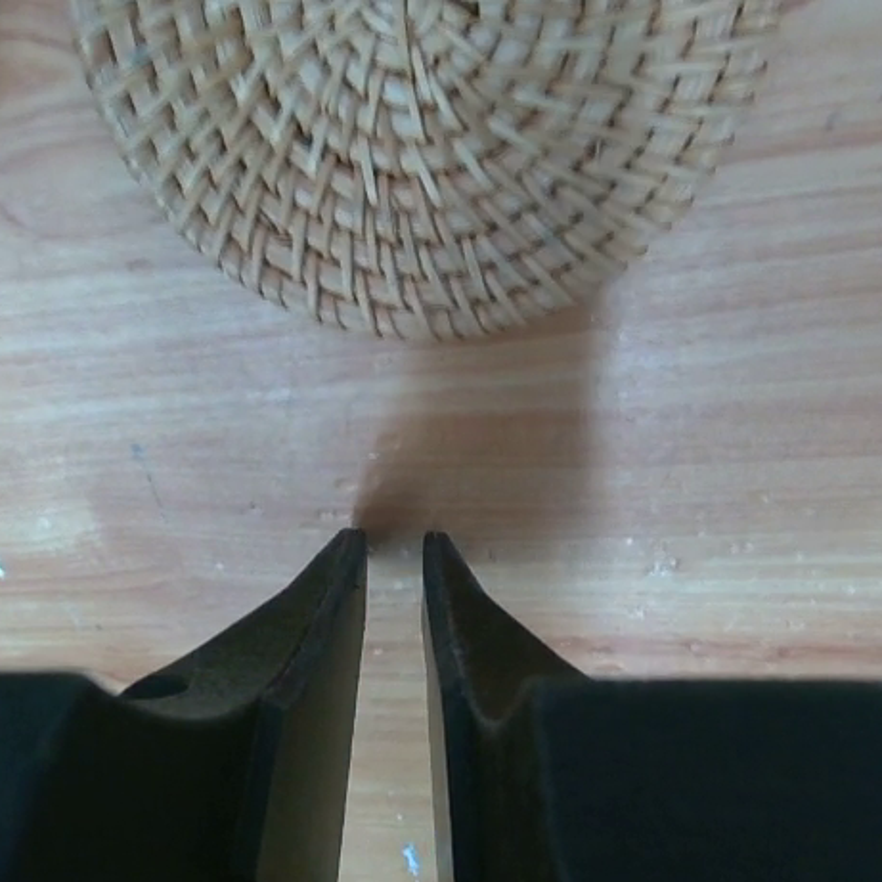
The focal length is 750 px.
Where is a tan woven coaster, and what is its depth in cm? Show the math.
Location: (402, 167)
Opposite edges: (132, 169), (712, 169)
Apparent size = 712 - 132 = 580 px
Real size ~ 8.8 cm
Depth = focal length * real size / apparent size = 750 * 8.8 / 580 = 11.4 cm
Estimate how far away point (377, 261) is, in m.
0.119
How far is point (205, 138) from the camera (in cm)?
11.3
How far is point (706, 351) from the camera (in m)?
0.123
